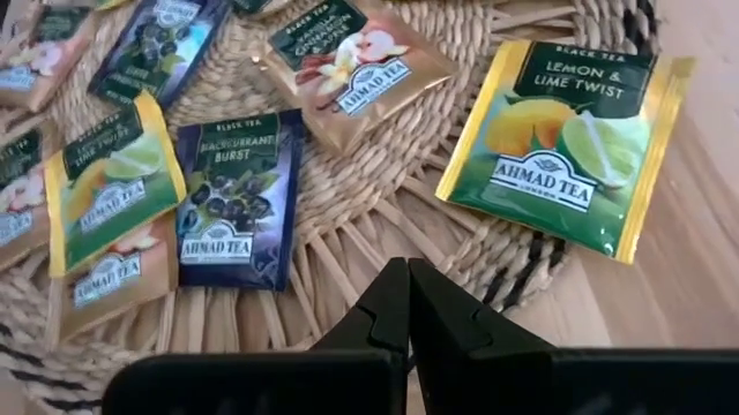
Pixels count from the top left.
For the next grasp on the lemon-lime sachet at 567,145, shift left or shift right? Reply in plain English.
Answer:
For alignment with the lemon-lime sachet at 567,145, the direction of travel is right.
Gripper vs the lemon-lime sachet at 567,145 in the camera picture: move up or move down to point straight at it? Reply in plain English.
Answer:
To point right at the lemon-lime sachet at 567,145, the image-frame shift for the gripper is up.
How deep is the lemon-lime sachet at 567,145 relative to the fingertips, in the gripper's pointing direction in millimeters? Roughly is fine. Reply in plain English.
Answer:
The along-axis distance from the fingertips to the lemon-lime sachet at 567,145 works out to 32 millimetres.
